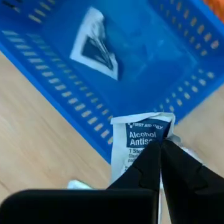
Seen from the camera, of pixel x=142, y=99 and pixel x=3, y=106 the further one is pixel x=3, y=106.
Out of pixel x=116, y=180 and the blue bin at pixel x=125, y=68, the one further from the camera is the blue bin at pixel x=125, y=68.
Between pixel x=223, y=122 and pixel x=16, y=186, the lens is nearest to pixel x=223, y=122.
